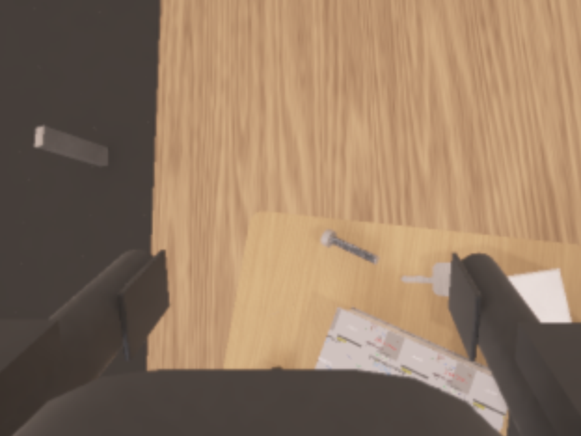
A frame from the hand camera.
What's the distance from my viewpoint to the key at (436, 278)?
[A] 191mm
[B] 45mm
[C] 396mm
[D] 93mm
[C] 396mm
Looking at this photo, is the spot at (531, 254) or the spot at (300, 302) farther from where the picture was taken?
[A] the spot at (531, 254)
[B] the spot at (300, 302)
[B] the spot at (300, 302)
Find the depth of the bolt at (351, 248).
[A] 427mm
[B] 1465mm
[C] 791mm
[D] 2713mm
[A] 427mm
